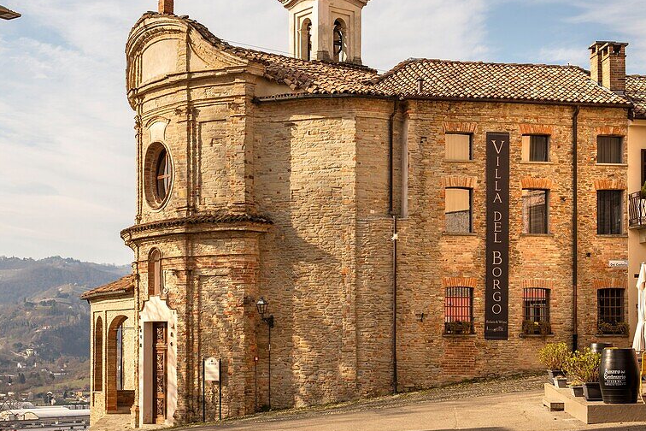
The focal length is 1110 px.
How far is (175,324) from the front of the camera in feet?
109

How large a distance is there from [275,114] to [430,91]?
4685mm

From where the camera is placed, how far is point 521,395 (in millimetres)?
26934

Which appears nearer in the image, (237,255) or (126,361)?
(237,255)

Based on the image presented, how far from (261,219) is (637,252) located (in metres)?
11.3

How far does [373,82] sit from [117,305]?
13.2m

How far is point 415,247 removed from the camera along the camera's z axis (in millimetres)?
32560

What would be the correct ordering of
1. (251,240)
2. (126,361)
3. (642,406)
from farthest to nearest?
(126,361)
(251,240)
(642,406)

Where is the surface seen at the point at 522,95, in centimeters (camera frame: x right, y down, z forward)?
(601, -362, 3317)

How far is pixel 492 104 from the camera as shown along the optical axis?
33.0 metres

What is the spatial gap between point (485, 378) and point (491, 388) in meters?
2.55

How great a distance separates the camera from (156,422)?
1346 inches

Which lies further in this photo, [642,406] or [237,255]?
[237,255]

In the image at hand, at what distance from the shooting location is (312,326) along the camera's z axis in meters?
32.2

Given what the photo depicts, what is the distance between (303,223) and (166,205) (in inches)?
185

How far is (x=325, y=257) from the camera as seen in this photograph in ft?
106

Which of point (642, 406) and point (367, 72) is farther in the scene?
point (367, 72)

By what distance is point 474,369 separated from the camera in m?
32.3

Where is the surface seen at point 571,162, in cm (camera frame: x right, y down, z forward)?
(748, -161, 3323)

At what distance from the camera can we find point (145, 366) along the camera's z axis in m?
34.5

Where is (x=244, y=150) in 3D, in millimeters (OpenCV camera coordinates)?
(-2321, -1916, 32785)

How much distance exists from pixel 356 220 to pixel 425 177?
2.43m

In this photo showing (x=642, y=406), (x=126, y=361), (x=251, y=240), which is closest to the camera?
(x=642, y=406)
